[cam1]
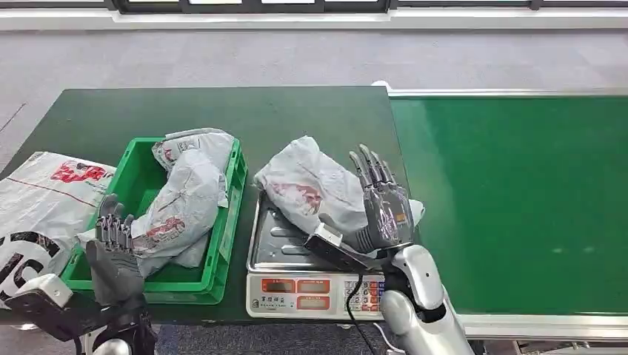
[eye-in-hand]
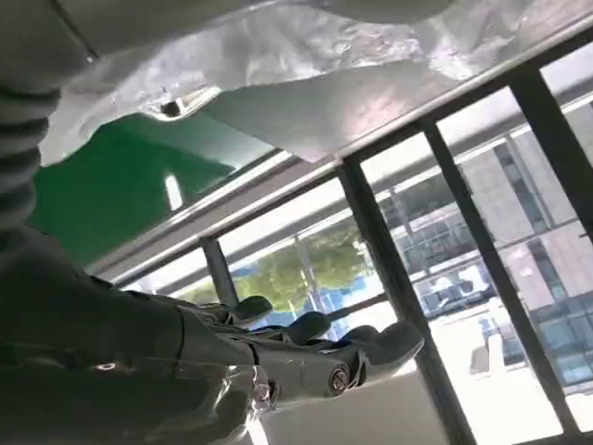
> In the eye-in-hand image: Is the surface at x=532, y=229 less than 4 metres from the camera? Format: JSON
{"value": true}
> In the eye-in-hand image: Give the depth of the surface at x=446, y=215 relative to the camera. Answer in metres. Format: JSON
{"value_m": 2.54}
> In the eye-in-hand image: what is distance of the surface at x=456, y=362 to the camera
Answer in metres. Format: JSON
{"value_m": 2.49}
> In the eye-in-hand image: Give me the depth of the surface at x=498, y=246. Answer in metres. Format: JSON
{"value_m": 2.38}
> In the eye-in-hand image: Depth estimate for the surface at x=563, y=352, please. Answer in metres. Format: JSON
{"value_m": 2.21}
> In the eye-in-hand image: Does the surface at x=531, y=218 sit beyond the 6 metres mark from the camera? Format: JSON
{"value": false}
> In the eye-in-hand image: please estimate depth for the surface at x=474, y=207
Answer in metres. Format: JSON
{"value_m": 2.44}
